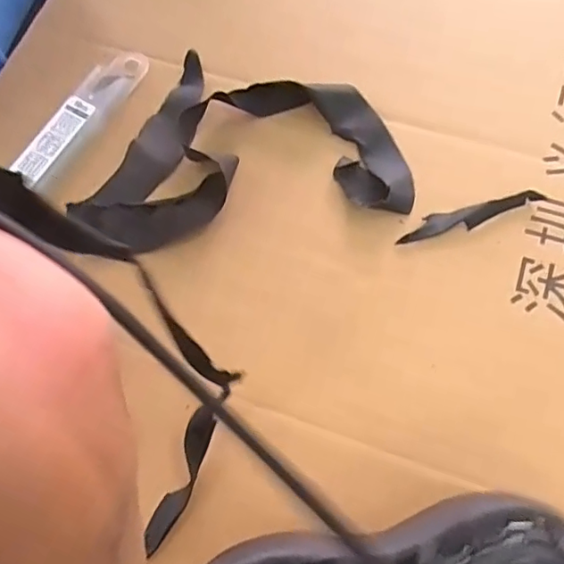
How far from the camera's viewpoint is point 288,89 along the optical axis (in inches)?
12.55

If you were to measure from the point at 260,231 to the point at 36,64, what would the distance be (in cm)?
19.6

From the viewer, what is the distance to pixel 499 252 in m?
0.284

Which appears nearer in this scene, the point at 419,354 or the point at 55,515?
the point at 55,515

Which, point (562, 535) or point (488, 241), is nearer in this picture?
point (562, 535)

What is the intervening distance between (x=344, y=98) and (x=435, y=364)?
0.155 metres

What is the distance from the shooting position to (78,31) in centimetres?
37.5

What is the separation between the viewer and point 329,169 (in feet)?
1.003

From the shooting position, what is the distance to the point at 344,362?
266 millimetres

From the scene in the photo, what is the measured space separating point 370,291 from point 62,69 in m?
0.251

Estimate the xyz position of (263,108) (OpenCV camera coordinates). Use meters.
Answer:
(-0.010, -0.099, 0.320)

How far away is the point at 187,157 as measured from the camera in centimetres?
31.0

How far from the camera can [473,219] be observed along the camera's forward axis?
0.290 metres

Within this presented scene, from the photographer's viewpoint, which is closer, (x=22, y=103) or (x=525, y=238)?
(x=525, y=238)

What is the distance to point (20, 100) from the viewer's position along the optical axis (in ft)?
1.147

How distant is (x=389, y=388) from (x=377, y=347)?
0.020m

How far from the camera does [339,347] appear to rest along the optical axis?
0.880ft

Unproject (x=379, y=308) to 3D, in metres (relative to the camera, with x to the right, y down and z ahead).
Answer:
(0.048, 0.013, 0.277)

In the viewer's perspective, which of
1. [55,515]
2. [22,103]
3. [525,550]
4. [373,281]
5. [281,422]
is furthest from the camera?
[22,103]

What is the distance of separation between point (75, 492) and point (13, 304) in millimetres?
29

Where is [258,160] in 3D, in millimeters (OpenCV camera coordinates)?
(-13, -67, 309)

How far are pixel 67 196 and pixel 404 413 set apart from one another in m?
0.206

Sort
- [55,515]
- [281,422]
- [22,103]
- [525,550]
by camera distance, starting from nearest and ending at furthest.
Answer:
[55,515]
[525,550]
[281,422]
[22,103]
